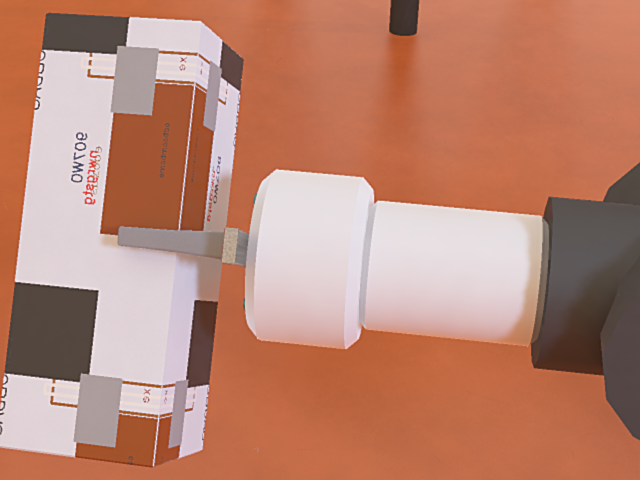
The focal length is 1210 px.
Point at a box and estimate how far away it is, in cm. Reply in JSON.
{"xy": [92, 295], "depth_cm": 49.2}
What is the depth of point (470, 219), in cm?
49.7
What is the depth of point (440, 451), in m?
0.64
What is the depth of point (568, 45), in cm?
117.5
